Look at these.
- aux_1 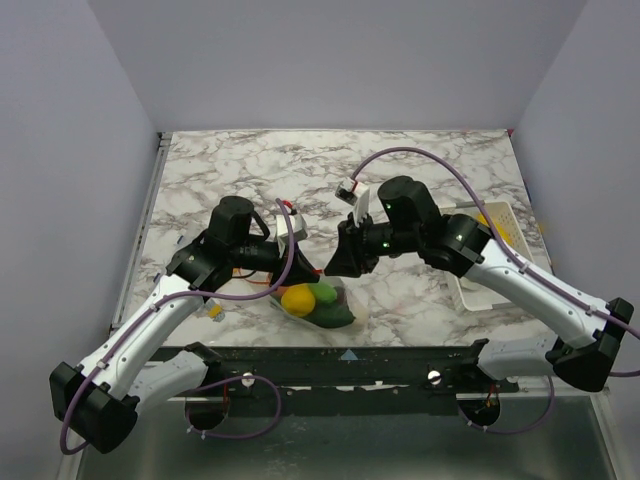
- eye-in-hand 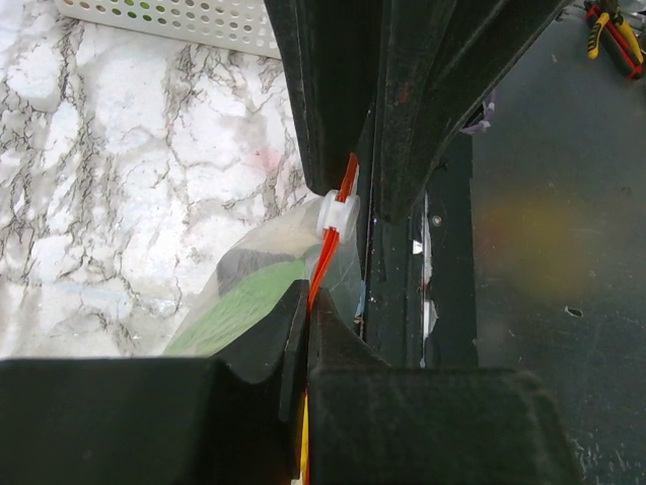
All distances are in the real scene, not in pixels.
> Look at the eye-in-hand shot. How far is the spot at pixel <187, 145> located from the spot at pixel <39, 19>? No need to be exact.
The distance is about 8 inches.
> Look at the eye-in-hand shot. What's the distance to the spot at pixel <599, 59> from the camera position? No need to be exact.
The camera is 26 inches from the spot at pixel <599, 59>.
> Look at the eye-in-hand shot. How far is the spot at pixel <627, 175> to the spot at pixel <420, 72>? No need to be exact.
Estimated: 26 inches.
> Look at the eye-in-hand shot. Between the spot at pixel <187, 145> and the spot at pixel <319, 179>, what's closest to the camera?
It looks like the spot at pixel <319, 179> is nearer.
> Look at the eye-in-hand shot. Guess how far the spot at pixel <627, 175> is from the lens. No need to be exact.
Approximately 23 inches.
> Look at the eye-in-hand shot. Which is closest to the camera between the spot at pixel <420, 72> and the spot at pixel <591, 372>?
That would be the spot at pixel <420, 72>.
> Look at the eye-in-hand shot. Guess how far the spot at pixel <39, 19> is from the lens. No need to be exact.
The camera is 16 inches from the spot at pixel <39, 19>.
